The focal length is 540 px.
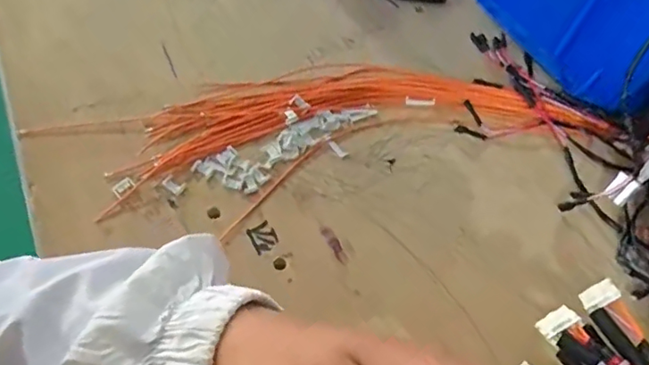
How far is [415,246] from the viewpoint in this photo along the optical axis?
33.3cm

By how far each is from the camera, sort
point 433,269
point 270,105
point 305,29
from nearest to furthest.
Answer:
point 433,269, point 270,105, point 305,29

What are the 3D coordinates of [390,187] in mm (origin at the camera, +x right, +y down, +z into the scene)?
(43, 3, 349)

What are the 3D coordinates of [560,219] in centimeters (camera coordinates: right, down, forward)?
(15.0, 2.4, 34.4)

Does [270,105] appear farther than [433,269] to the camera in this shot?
Yes

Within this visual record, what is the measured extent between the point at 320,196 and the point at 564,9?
219mm

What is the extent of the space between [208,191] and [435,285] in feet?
0.494

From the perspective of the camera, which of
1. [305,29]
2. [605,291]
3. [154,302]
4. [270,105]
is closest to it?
[154,302]

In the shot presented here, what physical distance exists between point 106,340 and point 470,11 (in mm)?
354

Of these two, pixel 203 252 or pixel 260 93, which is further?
pixel 260 93

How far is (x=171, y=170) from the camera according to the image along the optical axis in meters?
0.337

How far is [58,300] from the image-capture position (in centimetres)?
22.5

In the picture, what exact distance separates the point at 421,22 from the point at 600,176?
0.560 ft

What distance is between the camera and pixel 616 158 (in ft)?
1.218

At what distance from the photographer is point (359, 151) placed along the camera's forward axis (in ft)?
1.177

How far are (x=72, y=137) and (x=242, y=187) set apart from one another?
0.115 metres

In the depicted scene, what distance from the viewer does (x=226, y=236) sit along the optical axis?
0.320 meters

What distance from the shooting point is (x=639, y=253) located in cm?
33.7

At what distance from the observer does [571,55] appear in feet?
1.267

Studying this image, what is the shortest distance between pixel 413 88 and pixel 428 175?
69 mm

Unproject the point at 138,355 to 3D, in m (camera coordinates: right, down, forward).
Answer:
(-0.070, 0.065, 0.201)

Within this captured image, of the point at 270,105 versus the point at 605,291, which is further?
the point at 270,105

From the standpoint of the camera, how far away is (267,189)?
340 millimetres
